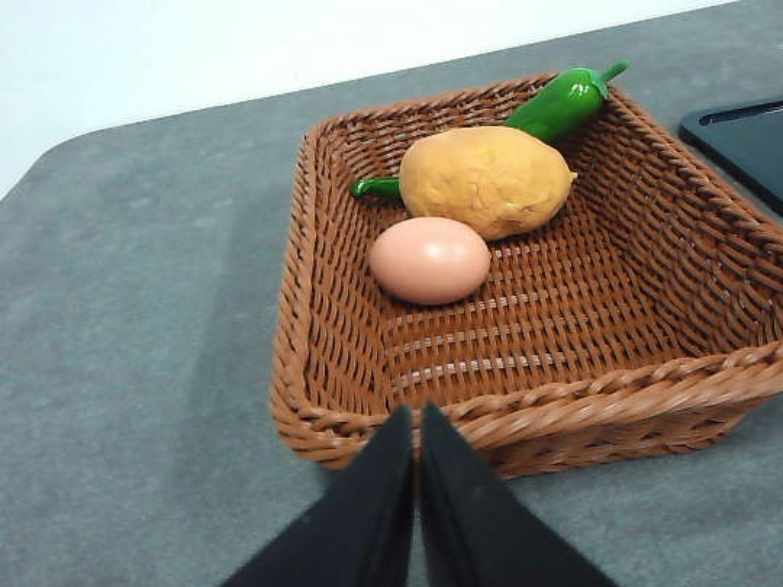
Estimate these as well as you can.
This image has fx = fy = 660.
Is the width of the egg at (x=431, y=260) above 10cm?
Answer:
no
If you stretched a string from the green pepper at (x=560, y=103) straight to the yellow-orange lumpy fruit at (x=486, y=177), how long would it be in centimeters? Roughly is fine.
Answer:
It comes to 9cm.
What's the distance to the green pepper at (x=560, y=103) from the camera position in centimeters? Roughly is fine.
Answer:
Approximately 39cm.
